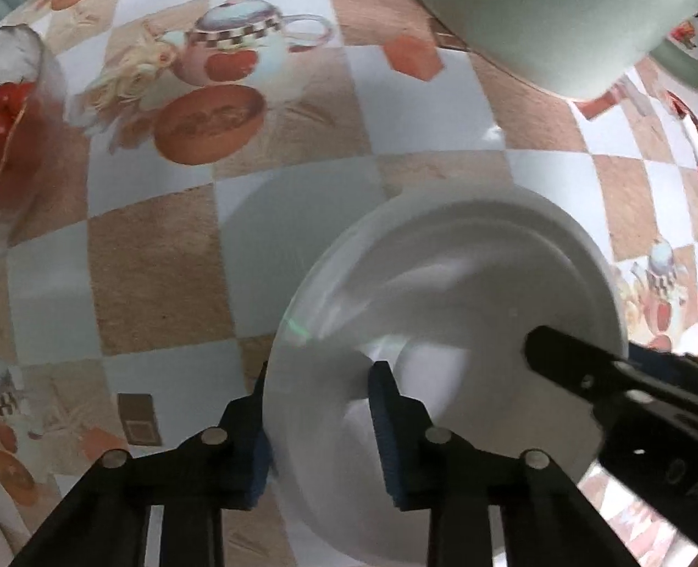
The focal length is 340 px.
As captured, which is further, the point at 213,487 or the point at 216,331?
the point at 216,331

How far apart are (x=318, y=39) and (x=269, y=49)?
29mm

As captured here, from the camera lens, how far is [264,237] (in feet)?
0.513

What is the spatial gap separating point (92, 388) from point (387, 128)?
218 millimetres

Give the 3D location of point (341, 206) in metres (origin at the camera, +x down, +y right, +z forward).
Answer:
(-0.037, -0.003, 0.160)

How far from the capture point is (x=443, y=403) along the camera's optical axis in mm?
146

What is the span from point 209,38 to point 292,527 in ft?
0.964

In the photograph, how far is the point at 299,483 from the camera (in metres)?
0.090

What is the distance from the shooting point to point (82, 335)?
0.475ft

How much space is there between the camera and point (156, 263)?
5.90 inches

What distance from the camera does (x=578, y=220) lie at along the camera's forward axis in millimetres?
177

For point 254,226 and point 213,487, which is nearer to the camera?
point 213,487

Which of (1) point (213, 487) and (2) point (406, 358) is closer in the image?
(1) point (213, 487)

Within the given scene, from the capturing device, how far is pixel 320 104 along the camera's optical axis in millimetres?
158

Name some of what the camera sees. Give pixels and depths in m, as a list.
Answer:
- desk (156, 265): 0.150 m
- shallow white round bowl (447, 308): 0.144 m

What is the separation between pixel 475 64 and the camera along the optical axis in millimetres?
170

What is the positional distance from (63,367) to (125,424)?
5.3cm

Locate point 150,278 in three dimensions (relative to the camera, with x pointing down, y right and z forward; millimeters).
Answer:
(-3, -99, 150)
